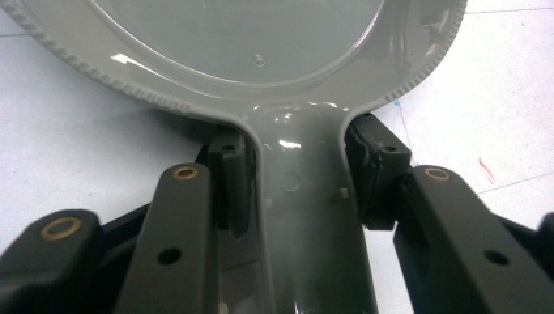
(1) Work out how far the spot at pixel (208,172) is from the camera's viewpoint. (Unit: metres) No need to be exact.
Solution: About 0.08m.
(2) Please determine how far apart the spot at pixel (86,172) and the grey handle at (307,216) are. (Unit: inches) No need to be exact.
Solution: About 3in.
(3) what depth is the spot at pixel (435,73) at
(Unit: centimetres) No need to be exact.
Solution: About 14cm.
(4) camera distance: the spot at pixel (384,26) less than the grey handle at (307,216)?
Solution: No.
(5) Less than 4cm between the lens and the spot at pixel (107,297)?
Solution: No.
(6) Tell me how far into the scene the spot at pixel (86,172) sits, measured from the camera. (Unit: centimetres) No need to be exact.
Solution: About 9cm.
